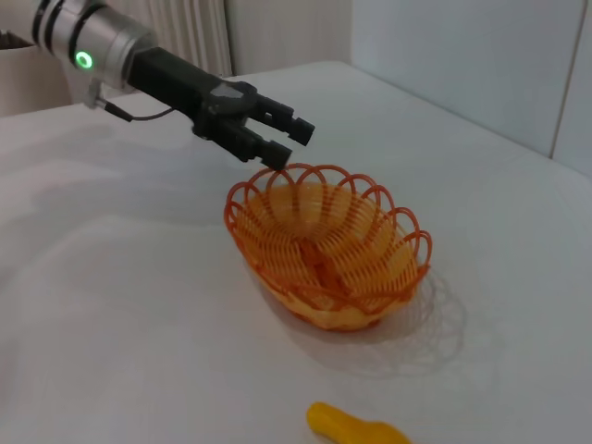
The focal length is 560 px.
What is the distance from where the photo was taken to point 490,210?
18.44 inches

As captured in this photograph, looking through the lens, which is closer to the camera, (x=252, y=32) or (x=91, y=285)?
(x=91, y=285)

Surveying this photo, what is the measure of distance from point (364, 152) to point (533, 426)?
1.134 ft

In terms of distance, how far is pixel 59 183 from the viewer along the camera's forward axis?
0.546 meters

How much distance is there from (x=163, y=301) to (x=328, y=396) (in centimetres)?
14.0

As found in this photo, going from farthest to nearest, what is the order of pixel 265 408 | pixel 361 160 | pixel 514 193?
pixel 361 160 → pixel 514 193 → pixel 265 408

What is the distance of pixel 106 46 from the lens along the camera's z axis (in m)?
0.410

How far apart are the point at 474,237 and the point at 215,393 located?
0.769ft

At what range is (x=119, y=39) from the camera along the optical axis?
0.410 meters

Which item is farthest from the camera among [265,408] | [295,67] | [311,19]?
[311,19]

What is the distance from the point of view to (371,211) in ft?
1.376

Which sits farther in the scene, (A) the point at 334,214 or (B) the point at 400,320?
(A) the point at 334,214

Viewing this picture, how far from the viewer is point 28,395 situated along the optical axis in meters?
0.318

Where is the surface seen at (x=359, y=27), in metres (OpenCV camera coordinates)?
(0.082, -0.280, 0.805)

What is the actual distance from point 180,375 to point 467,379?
16.3 centimetres

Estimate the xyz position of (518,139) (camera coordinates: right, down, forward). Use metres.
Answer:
(0.222, -0.086, 0.580)

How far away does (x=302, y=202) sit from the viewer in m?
0.449

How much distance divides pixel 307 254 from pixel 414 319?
96 mm

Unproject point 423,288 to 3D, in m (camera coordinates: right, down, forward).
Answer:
(0.083, 0.045, 0.385)

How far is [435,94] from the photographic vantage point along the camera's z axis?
2.246ft

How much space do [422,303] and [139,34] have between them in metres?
0.281

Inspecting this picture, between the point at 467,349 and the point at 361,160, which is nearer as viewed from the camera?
the point at 467,349

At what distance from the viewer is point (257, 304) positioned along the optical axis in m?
0.377
